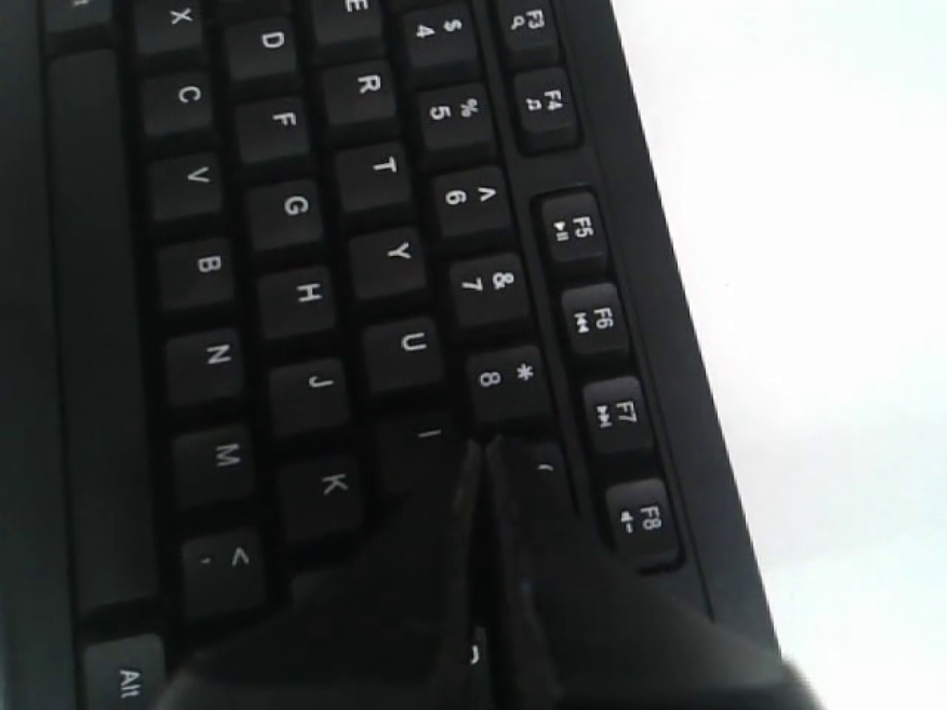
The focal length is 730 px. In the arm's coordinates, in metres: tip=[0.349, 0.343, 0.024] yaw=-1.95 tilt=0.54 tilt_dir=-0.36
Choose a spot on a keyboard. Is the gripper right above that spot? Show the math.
Keyboard: pixel (298, 222)
Going straight down, the gripper lands at: (480, 523)
Error right in the image ~ -0.037 m
Error up in the image ~ 0.058 m
Image right, in the arm's axes = (cos(yaw), sin(yaw)) = (cos(-1.95), sin(-1.95)) = (-0.370, -0.929)
Image up, in the arm's axes = (-sin(yaw), cos(yaw)) = (0.929, -0.370)
Move = error right * image right + error up * image up = -0.037 * (-0.370, -0.929) + 0.058 * (0.929, -0.370) = (0.068, 0.013) m
New position = tip + move = (0.349, 0.343) + (0.068, 0.013) = (0.417, 0.356) m
Distance to move = sqrt(0.068**2 + 0.013**2) = 0.069 m
Lined up (within 0.02 m)? 0.069 >= 0.02, so no
